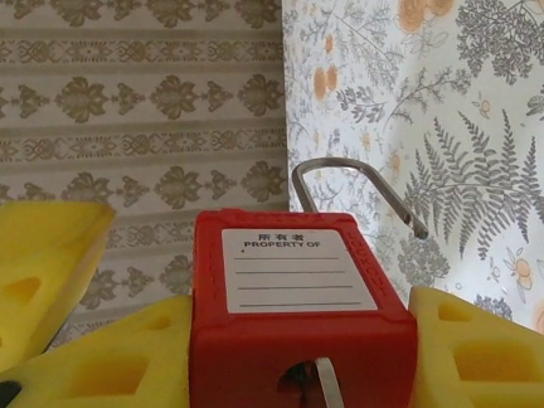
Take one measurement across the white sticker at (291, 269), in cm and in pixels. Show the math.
Physical size: about 2.5 cm
Edge pixels: (226, 271), (357, 268)
Size in the image = sqrt((357 - 226)^2 + (271 - 268)^2) = 131 px
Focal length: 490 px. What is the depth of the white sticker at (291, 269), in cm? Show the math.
Distance from the camera = focal length * physical size / size in the image = 490 * 2.5 / 131 = 9.4 cm
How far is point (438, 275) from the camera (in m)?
0.371
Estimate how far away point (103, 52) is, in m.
0.730
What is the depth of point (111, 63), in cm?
73.4
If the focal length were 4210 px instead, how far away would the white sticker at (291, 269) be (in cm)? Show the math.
Distance from the camera = focal length * physical size / size in the image = 4210 * 2.5 / 131 = 80.3 cm
